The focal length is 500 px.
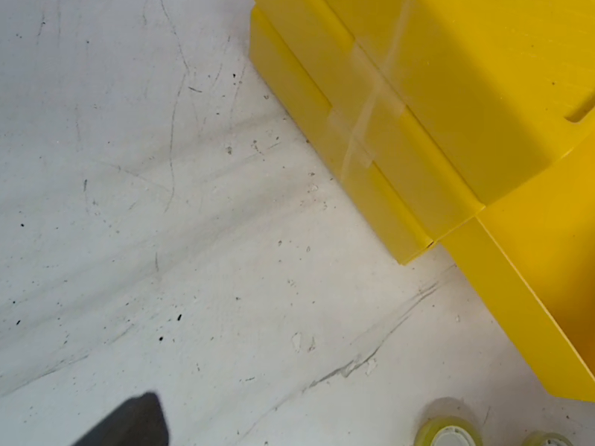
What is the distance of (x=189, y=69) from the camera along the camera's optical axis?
42.1cm

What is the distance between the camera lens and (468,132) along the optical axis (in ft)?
0.724

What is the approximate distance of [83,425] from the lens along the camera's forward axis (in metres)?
0.356

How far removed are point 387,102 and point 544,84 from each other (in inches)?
3.64

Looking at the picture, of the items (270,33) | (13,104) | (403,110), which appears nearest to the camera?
(403,110)

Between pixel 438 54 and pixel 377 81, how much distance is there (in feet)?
0.192

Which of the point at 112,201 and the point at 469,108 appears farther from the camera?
the point at 112,201

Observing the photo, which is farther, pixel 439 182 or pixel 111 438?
pixel 439 182

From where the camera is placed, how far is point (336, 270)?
392 mm

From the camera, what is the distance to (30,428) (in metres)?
0.353

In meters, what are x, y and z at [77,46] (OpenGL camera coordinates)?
(-0.161, 0.129, -0.415)

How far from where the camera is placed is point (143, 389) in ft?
1.190

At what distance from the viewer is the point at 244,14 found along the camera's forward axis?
0.438 m

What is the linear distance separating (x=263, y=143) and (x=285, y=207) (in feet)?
0.171

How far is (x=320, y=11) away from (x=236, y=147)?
0.155m

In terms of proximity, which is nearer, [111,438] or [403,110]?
[111,438]

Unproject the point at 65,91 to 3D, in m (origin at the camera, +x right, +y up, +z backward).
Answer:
(-0.163, 0.093, -0.405)

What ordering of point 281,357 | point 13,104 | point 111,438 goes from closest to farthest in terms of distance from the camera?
1. point 111,438
2. point 281,357
3. point 13,104

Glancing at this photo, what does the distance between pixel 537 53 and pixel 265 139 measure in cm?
25.0

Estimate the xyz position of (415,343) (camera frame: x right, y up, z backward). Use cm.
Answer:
(9.1, -8.4, -38.4)

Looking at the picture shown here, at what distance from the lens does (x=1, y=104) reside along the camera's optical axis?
399 mm

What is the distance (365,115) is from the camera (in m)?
0.296

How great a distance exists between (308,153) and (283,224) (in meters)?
0.058
